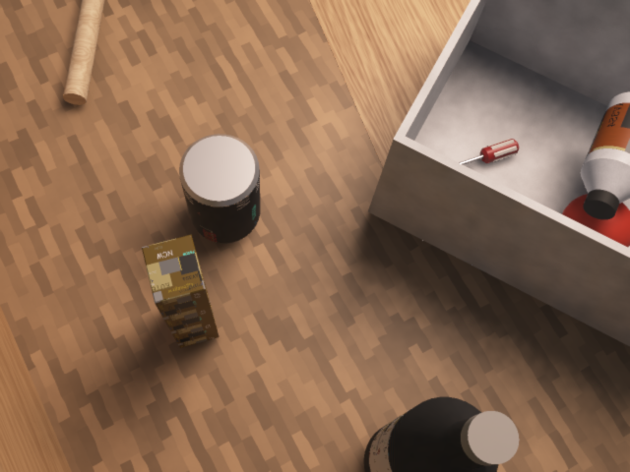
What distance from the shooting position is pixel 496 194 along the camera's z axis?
24.78 inches

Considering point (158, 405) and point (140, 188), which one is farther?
point (140, 188)

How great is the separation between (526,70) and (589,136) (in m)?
0.106

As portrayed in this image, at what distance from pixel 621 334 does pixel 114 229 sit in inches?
20.84

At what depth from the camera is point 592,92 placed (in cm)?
84.8

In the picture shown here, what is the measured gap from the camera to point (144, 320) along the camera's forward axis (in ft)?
2.434

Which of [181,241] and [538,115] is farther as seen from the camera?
[538,115]

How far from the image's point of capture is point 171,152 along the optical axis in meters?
0.805

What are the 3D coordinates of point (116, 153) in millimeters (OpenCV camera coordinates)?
(-214, -89, 801)

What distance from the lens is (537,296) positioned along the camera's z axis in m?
0.767

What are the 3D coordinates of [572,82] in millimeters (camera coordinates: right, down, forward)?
(295, -176, 848)

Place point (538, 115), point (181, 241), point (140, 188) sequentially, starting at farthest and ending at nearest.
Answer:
point (538, 115)
point (140, 188)
point (181, 241)

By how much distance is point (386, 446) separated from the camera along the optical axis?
1.896ft

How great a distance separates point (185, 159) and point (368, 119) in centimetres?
24.1

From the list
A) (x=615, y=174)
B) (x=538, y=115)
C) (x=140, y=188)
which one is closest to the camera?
(x=615, y=174)

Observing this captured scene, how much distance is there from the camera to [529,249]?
2.253 ft

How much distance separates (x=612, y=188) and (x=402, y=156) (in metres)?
0.209

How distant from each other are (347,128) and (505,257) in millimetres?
230

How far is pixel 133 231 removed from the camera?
0.772 metres

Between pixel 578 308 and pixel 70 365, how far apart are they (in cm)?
50.6

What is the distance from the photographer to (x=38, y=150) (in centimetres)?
79.6

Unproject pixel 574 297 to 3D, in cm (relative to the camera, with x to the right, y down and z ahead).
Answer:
(25.4, 6.0, 72.7)

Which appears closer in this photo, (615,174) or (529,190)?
(615,174)
